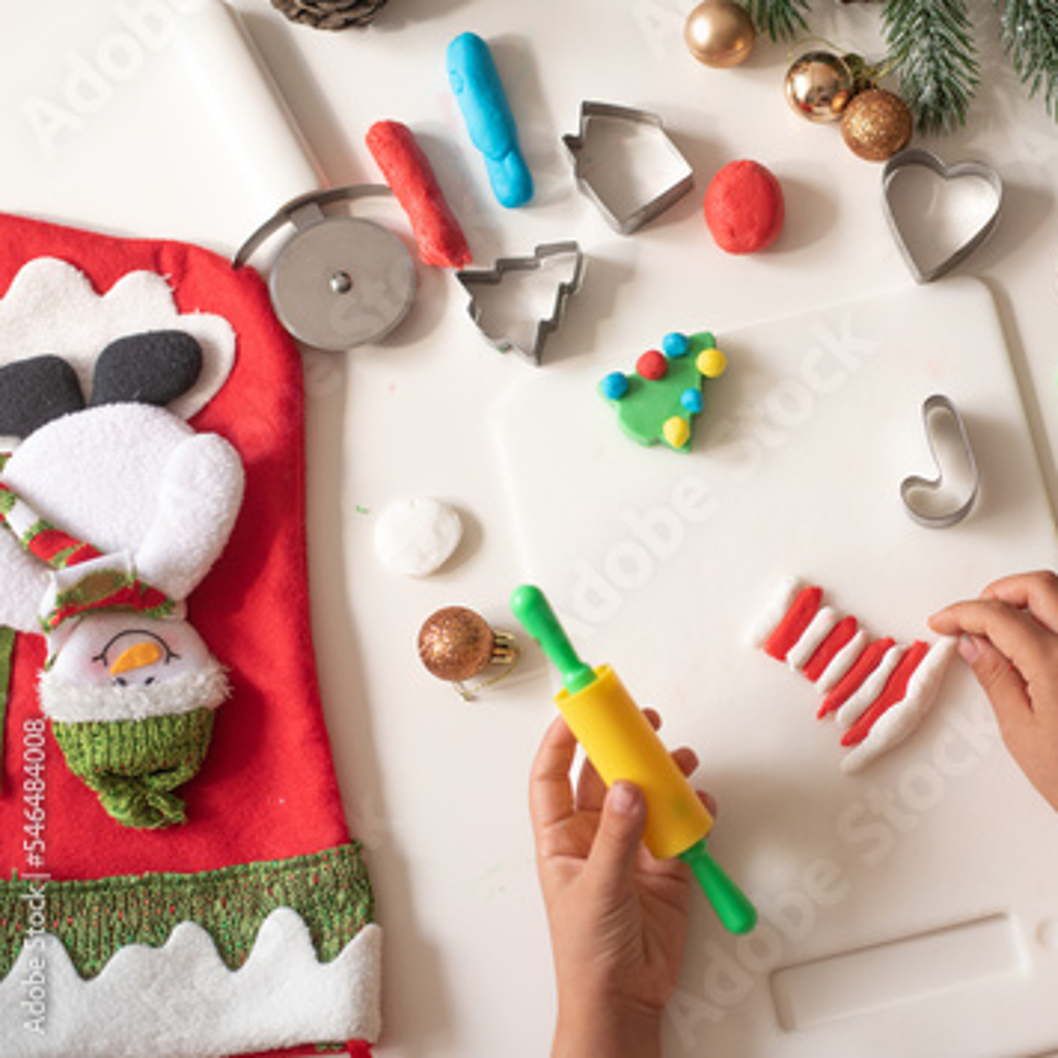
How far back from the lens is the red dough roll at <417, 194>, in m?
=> 0.721 meters
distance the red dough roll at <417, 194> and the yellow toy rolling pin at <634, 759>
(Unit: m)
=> 0.254 meters
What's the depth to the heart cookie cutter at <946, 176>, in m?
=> 0.732 meters
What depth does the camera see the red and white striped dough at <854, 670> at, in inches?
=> 27.7 inches
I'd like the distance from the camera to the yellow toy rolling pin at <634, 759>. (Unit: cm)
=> 63.7 centimeters
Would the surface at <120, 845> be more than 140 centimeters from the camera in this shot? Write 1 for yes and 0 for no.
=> 0
